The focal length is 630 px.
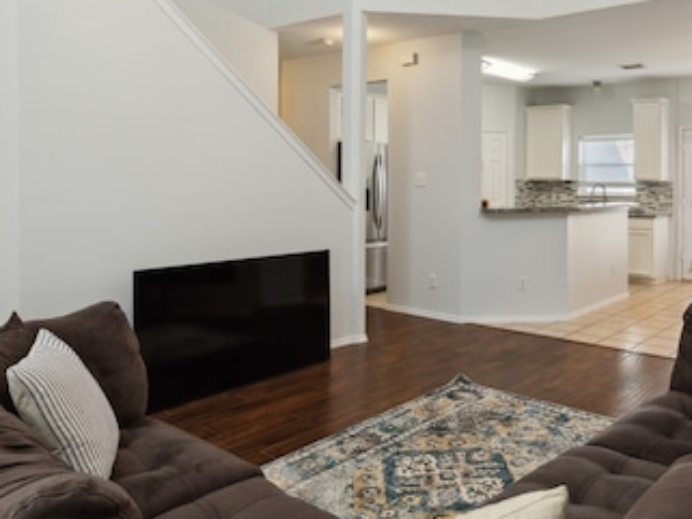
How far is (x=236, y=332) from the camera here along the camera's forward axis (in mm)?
4154

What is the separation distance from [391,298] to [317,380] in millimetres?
2201

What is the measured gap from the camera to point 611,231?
6196 mm

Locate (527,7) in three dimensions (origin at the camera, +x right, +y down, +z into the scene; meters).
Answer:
(1.46, -2.04, 4.78)

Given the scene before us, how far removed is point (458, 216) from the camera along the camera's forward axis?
559 centimetres

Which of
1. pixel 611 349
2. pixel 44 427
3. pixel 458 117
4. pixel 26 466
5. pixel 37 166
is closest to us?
pixel 26 466

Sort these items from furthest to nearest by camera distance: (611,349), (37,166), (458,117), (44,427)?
(458,117)
(611,349)
(37,166)
(44,427)

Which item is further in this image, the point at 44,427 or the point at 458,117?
the point at 458,117

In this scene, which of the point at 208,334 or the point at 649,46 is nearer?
the point at 208,334

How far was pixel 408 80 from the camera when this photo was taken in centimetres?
596

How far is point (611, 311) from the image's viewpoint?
19.5ft

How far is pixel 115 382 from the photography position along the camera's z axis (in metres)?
2.45

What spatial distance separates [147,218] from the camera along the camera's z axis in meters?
3.86

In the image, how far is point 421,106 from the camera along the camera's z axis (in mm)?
5840

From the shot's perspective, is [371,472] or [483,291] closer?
[371,472]

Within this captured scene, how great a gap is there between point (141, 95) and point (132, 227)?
29.1 inches

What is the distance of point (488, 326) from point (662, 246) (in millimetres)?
3664

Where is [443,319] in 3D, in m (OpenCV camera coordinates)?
(0.90, 0.53, 5.76)

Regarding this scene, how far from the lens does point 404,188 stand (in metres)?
6.08

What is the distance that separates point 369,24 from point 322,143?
66.6 inches

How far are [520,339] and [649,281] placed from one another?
143 inches

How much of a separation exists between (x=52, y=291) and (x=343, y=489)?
73.4 inches

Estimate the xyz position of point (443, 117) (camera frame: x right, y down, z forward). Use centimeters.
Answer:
(90, -131, 564)
